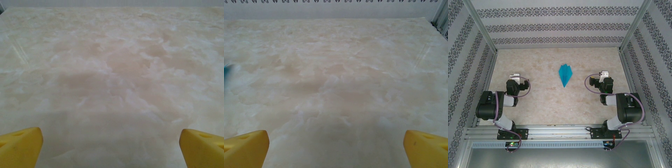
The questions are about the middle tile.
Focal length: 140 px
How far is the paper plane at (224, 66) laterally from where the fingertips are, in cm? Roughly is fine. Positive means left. 21
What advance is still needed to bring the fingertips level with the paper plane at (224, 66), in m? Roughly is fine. 0.18
